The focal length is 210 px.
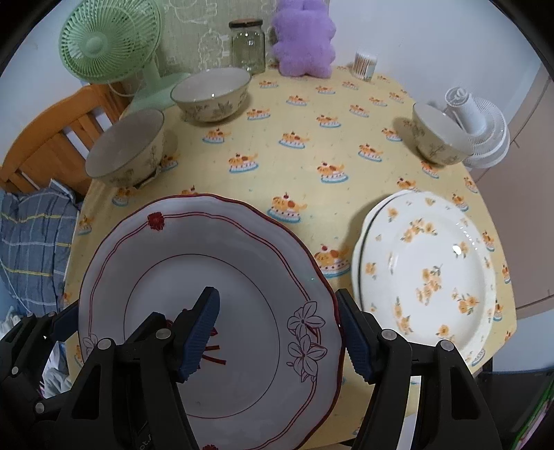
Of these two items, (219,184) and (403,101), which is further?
(403,101)

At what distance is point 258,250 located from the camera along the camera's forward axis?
115 millimetres

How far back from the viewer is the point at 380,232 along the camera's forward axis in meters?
0.18

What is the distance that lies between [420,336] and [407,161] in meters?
0.26

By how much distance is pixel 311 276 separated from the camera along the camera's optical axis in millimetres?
102

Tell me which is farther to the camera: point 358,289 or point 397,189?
point 397,189

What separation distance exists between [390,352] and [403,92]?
0.61 metres

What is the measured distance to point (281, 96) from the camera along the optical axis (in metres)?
0.34

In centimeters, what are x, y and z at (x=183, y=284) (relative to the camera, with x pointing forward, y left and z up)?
(13.1, 6.1, -3.1)

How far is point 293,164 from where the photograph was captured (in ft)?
0.87

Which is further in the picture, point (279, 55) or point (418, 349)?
point (279, 55)

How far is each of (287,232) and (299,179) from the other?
0.525ft

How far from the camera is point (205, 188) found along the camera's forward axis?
25.0cm

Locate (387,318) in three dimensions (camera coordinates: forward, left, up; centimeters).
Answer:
(15.2, -9.3, -6.8)

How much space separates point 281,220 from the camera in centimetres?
23.2

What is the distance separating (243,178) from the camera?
10.04 inches

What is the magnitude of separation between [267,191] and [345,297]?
0.18 metres
